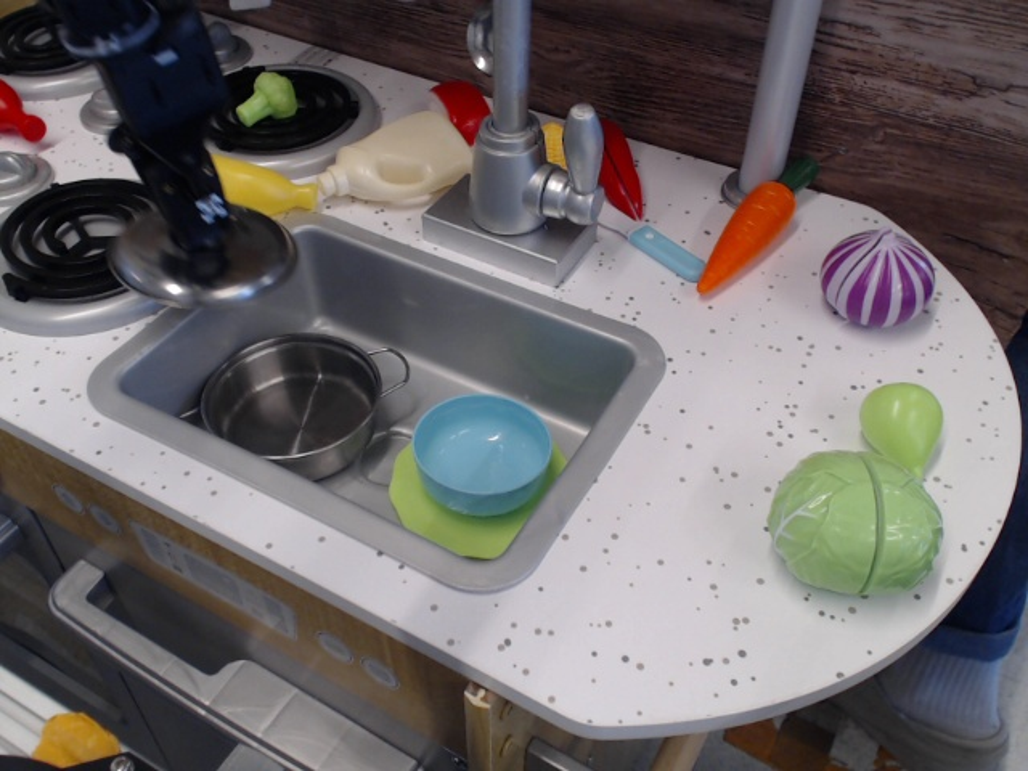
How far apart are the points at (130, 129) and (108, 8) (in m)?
0.054
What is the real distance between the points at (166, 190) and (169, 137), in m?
0.024
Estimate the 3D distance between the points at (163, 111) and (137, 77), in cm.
1.9
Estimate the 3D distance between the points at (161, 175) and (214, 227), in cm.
4.5
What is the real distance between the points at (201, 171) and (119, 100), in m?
0.044
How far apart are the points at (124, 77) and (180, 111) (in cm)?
2.9
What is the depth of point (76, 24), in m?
0.392
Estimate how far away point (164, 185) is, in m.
0.434
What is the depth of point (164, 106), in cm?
42.5
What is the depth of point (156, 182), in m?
0.431
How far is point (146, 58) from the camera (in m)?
0.408
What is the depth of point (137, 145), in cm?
45.7
